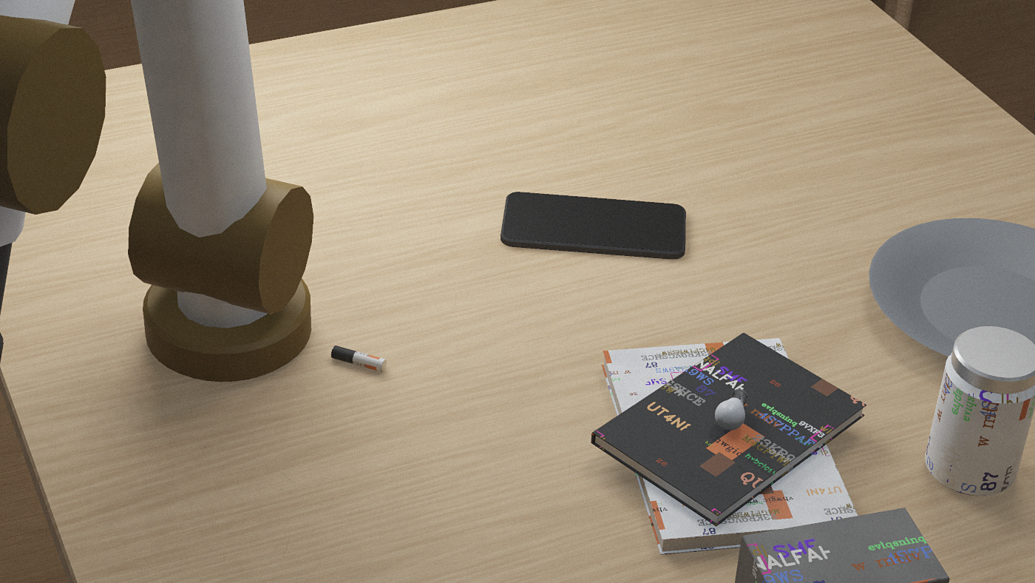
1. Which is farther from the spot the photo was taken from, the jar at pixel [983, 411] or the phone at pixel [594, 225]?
phone
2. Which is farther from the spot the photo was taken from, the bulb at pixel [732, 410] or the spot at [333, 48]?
spot at [333, 48]
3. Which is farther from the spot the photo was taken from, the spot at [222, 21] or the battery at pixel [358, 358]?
battery at pixel [358, 358]
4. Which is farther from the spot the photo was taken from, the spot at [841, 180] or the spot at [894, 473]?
spot at [841, 180]
